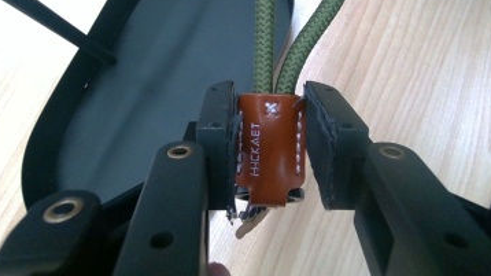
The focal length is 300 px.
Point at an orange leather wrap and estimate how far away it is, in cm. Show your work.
Position in the image: (272, 128)
Edges: (269, 206), (273, 95)
Size in the image = sqrt((273 - 269)^2 + (206 - 95)^2) = 111 px
Physical size ≈ 3.5 cm
Distance from the camera = focal length * physical size / size in the image = 300 * 3.5 / 111 = 9.5 cm
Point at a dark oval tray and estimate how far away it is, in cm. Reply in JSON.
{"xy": [174, 22], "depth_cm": 27.8}
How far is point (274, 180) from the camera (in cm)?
9.1
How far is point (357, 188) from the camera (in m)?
0.080
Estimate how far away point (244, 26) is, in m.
0.272
